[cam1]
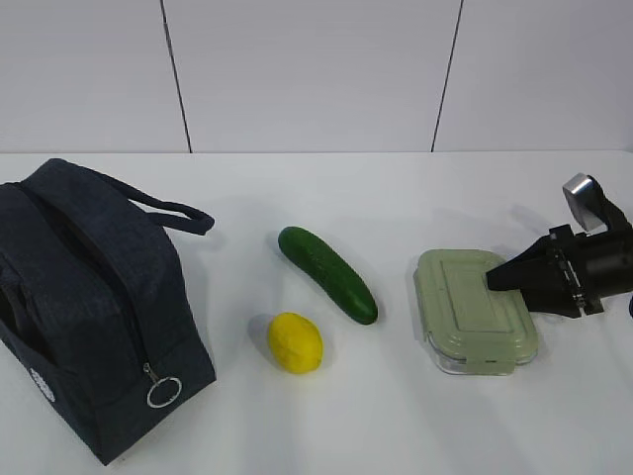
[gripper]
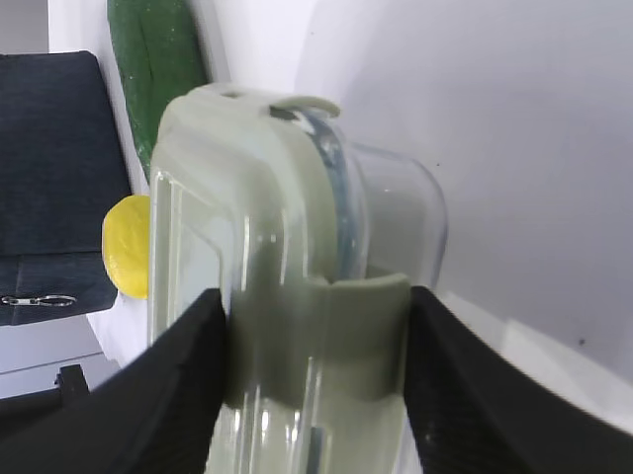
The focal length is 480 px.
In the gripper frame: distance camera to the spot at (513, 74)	12.0 cm
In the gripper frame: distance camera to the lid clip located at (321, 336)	9.2 cm
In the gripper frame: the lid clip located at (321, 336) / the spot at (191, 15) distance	24.6 cm
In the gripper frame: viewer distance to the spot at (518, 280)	12.2 cm
